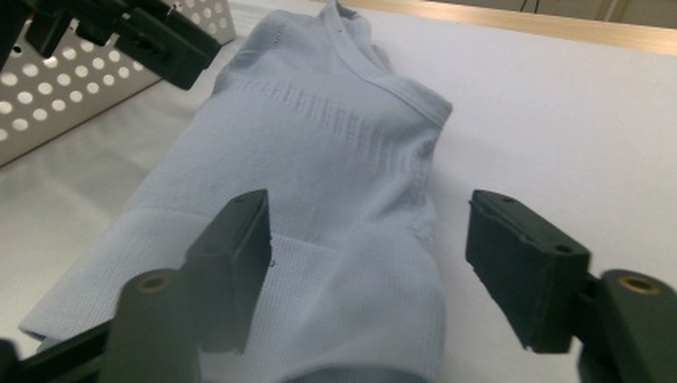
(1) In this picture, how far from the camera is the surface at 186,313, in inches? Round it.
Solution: 2in
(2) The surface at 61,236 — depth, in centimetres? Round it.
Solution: 21cm
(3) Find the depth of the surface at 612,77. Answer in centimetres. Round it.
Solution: 26cm
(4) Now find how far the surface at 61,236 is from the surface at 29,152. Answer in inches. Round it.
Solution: 5in
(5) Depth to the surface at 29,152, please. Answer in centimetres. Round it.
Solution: 28cm
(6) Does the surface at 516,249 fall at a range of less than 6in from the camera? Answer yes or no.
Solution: yes
